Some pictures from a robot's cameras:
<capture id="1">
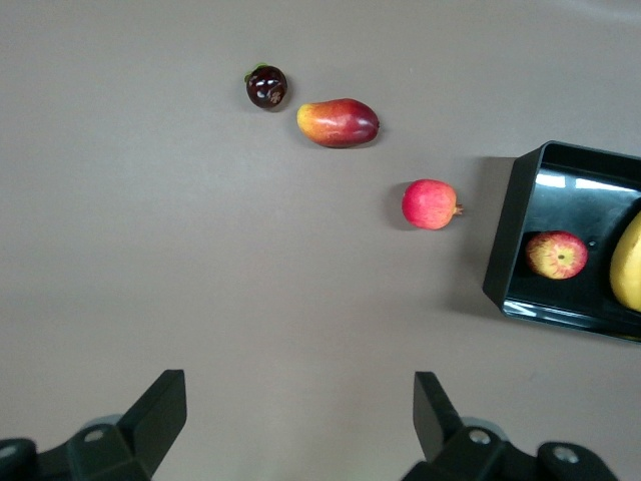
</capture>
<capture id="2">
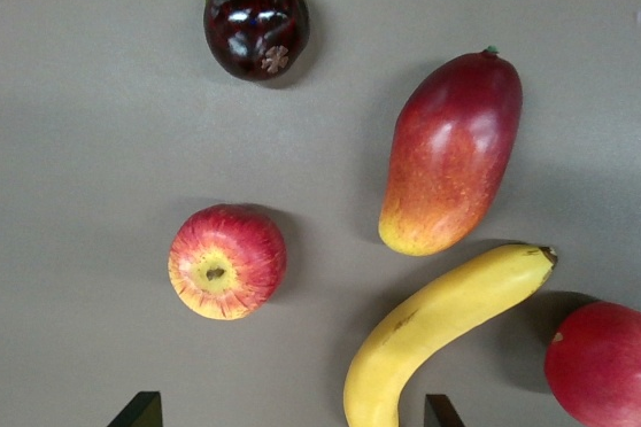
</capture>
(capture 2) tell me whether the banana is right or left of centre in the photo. right
